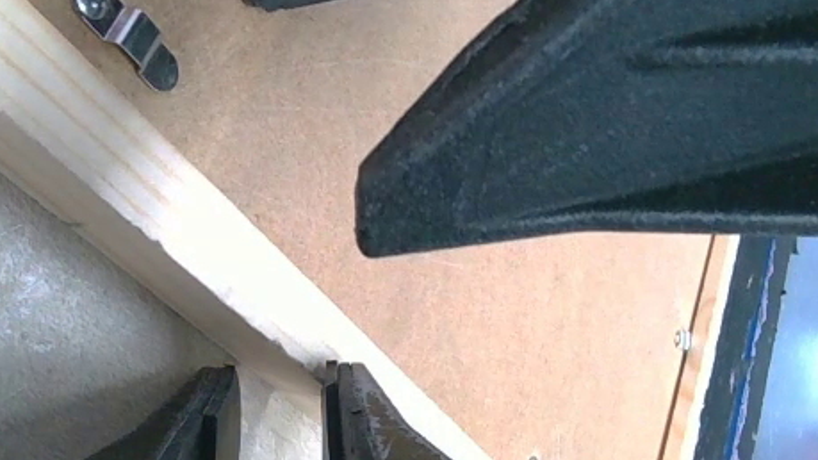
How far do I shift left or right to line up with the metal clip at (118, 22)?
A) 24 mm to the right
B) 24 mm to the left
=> B)
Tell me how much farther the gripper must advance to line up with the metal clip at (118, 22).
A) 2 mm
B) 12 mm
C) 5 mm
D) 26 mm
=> D)
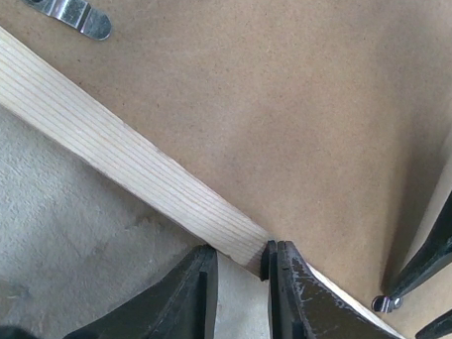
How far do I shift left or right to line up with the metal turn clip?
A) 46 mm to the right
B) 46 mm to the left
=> B)
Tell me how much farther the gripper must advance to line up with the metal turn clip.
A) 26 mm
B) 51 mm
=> A)
